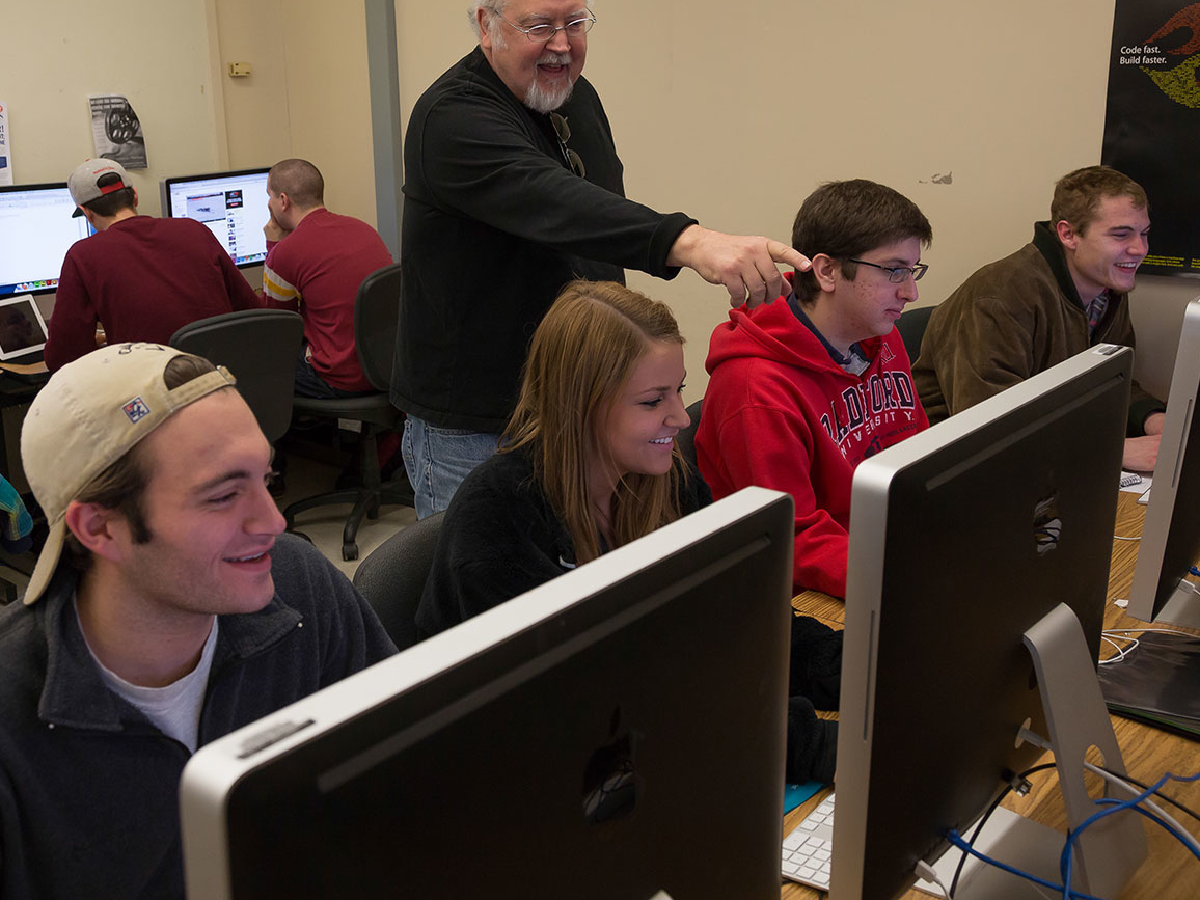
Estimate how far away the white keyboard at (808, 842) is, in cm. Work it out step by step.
Edge pixels: (831, 793), (826, 891)
Actual size ≈ 9.6 cm
Size in pixels = √((831 - 826)² + (891 - 793)²) = 98 px
Focal length ≈ 1180 px
Distance = focal length × actual size / size in pixels = 1180 × 9.6 / 98 = 115.6 cm
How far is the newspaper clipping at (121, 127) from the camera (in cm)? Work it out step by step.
Edge pixels: (115, 95), (126, 168)
Actual size ≈ 27.1 cm
Size in pixels = √((126 - 115)² + (168 - 95)²) = 74 px
Distance = focal length × actual size / size in pixels = 1180 × 27.1 / 74 = 432.1 cm
